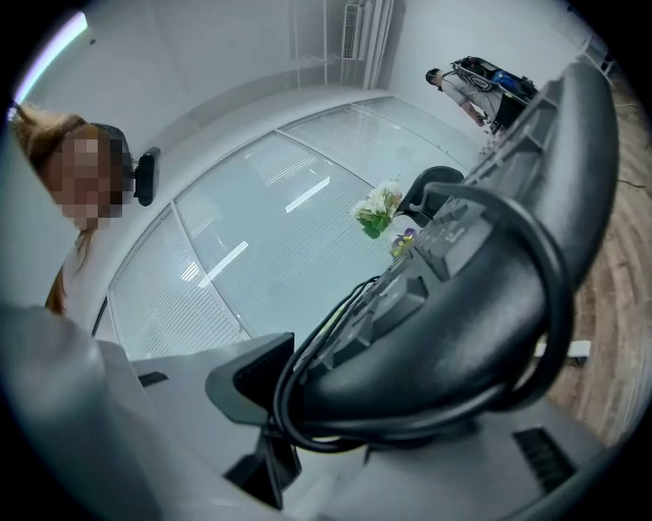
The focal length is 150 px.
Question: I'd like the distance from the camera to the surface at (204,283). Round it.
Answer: Roughly 65 cm.

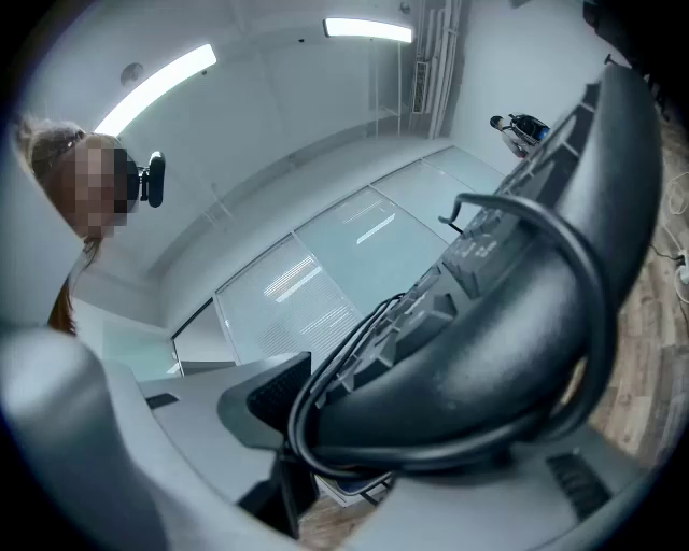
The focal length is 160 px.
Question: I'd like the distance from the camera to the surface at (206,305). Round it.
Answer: Roughly 82 cm.

